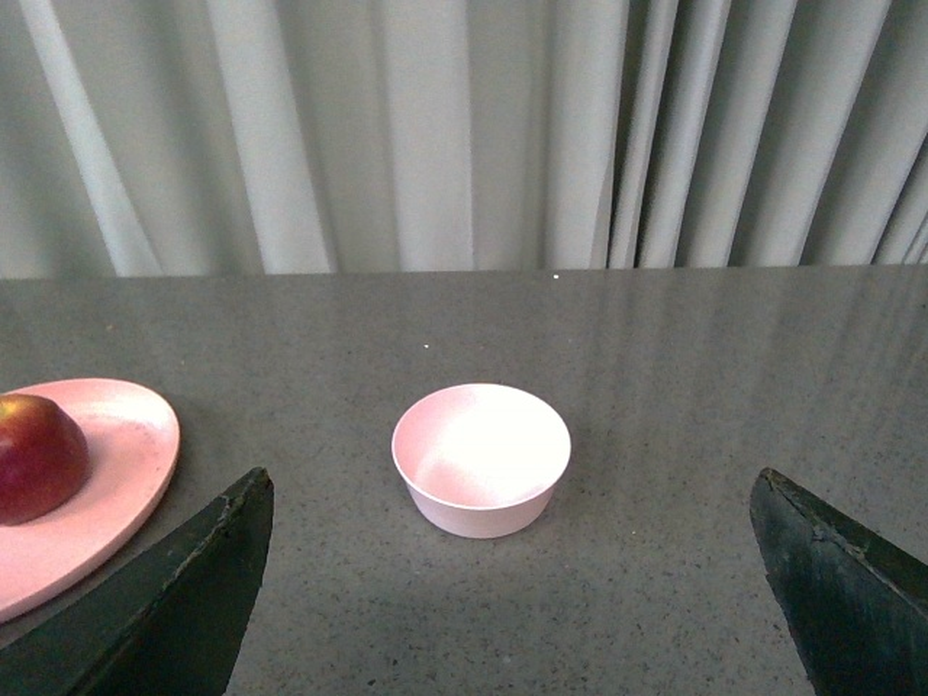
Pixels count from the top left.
To slide the apple to the horizontal centre of the photo, which way should it move, left or right? Return JSON. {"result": "right"}
Moving sideways, through which edge could the apple leave the frame only after the longer trip: right or left? Return JSON. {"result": "right"}
